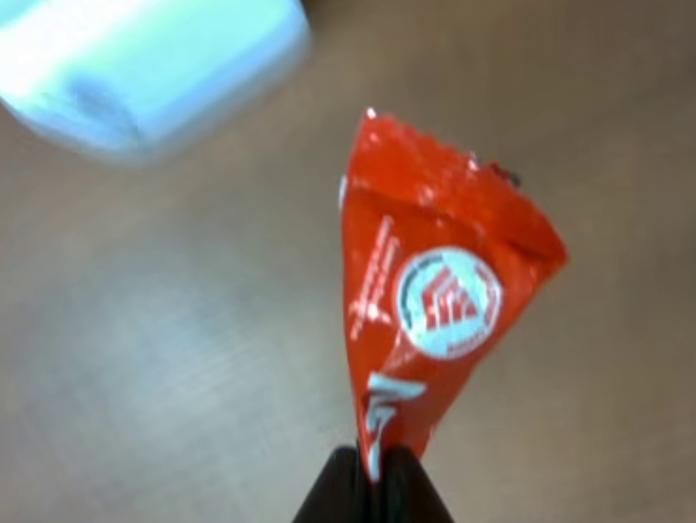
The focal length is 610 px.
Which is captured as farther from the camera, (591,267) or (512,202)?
(591,267)

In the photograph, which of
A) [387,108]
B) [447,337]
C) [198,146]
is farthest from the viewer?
[198,146]

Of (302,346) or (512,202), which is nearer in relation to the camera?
(512,202)

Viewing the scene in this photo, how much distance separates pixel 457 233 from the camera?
0.307 feet

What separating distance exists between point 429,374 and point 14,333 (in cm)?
22.7

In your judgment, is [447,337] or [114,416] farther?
[114,416]

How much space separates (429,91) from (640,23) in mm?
67

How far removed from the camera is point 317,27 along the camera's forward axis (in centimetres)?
21.4

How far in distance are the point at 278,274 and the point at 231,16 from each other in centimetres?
8.7

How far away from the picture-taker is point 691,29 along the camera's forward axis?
17.3cm

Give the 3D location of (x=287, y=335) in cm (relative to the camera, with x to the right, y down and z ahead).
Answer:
(-2.1, 2.6, 21.9)

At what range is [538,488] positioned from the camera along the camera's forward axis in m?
0.190

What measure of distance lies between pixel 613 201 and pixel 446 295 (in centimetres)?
11.3

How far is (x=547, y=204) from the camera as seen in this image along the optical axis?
18.8cm

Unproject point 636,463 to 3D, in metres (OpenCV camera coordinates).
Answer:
(0.086, 0.060, 0.180)

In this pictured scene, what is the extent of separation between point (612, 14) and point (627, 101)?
2.7 centimetres

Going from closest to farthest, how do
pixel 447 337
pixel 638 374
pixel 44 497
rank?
pixel 447 337, pixel 638 374, pixel 44 497

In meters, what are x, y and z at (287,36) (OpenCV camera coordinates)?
(-0.020, -0.075, 0.204)

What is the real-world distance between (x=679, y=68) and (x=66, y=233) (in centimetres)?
23.0

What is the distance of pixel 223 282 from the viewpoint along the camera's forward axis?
228 mm

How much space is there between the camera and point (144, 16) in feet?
0.557

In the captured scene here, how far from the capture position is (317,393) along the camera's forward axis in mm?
215

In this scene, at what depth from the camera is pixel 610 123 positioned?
7.14 inches
